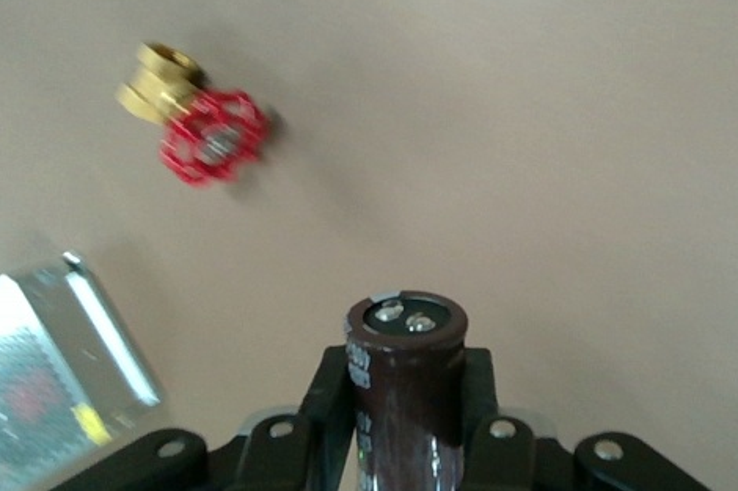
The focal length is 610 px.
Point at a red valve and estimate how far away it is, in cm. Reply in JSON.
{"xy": [222, 132], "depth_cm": 27.8}
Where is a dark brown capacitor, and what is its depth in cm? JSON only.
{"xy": [402, 336], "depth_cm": 14.0}
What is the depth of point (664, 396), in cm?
28.0
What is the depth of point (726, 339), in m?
0.27
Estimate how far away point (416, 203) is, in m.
0.30
